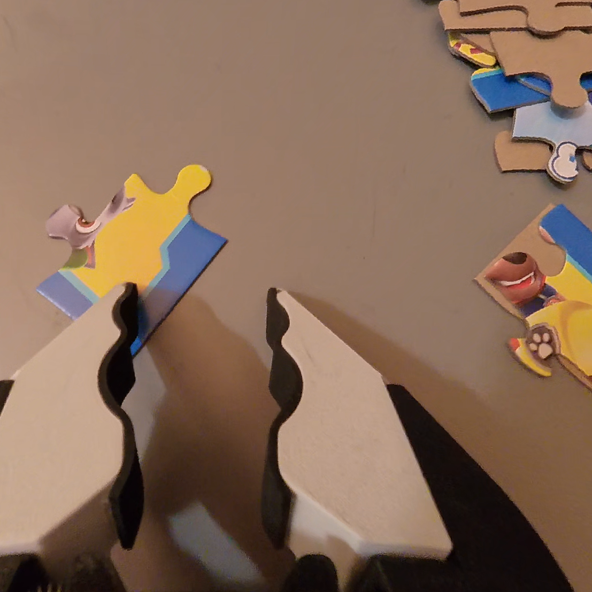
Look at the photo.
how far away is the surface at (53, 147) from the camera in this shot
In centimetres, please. 15.5 centimeters
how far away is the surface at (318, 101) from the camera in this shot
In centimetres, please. 18.6 centimeters
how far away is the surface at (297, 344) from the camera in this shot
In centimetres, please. 10.8 centimeters
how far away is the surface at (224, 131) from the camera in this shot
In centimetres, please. 17.3 centimeters
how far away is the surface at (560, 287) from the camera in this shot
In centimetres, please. 18.3 centimeters
